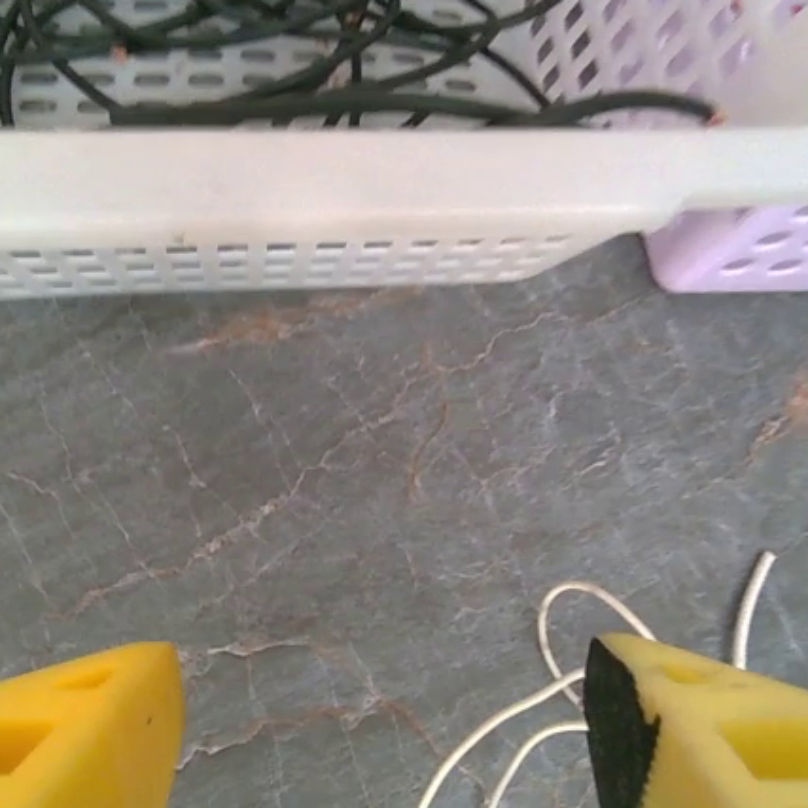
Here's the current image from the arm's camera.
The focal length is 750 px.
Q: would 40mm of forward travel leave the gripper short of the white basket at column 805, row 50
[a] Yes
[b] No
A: a
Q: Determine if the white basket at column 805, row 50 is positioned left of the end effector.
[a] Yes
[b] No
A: b
